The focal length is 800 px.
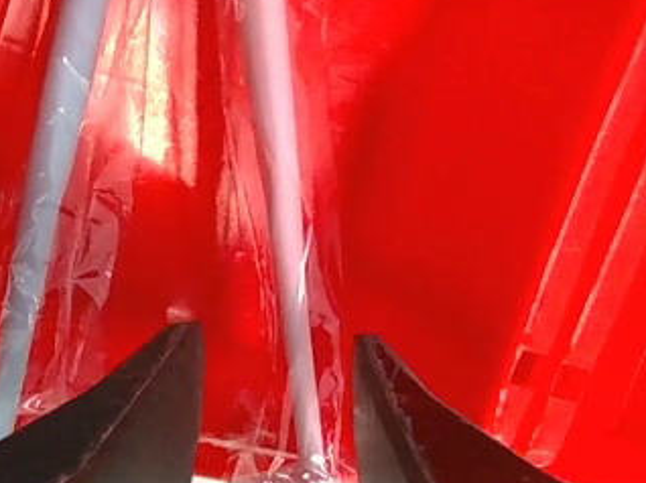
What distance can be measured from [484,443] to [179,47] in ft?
0.42

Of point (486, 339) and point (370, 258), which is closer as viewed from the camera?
point (486, 339)

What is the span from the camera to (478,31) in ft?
0.61

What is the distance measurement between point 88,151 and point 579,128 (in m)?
0.10

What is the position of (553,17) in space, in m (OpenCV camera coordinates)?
(0.047, -0.046, 0.166)

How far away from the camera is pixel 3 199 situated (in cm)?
17.7

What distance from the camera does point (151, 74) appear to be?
18.4 centimetres

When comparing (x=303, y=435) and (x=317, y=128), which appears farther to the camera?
(x=317, y=128)

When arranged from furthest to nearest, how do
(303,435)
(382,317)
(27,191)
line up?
(382,317), (303,435), (27,191)

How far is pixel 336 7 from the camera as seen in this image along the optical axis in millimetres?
199

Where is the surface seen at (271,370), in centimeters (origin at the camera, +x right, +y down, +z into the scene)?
(-1.1, 2.8, 17.6)

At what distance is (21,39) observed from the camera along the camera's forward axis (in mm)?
172

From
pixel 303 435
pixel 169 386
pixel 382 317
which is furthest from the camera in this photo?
pixel 382 317

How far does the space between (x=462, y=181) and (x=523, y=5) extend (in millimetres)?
41

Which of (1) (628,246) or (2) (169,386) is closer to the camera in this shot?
(2) (169,386)

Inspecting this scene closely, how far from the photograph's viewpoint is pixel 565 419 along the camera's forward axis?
0.16 metres

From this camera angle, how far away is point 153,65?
184mm

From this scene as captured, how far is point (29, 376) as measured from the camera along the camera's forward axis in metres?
0.15

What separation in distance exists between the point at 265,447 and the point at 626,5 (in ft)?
0.37

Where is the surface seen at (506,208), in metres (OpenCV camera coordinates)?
(0.037, -0.007, 0.162)

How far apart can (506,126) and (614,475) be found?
114mm

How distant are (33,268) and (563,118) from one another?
0.342 feet

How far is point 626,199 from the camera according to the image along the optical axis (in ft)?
0.49
